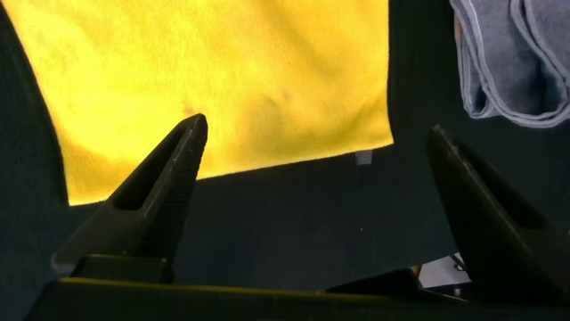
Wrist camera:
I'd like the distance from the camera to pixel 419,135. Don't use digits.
Thirty centimetres

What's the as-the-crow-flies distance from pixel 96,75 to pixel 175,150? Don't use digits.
Fifteen centimetres

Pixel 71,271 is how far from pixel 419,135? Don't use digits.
Thirty-one centimetres

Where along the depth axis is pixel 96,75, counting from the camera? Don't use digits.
Twenty-one centimetres

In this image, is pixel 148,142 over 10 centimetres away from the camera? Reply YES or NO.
YES

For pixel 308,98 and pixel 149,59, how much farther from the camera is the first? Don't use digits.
Four centimetres

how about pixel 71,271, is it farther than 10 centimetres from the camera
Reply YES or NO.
NO

